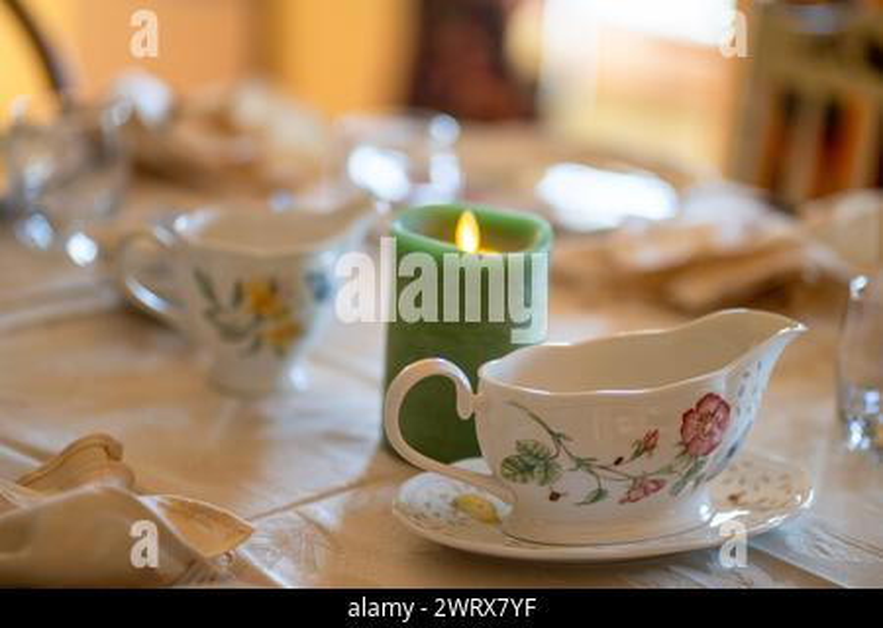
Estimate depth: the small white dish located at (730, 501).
That's 120.3 centimetres.
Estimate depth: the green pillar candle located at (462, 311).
That's 122.8 centimetres.
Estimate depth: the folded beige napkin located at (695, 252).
That's 160.5 centimetres.
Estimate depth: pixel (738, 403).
That's 115.5 centimetres.
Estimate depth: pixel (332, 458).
That's 128.1 centimetres.
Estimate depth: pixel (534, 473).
That's 113.2 centimetres.
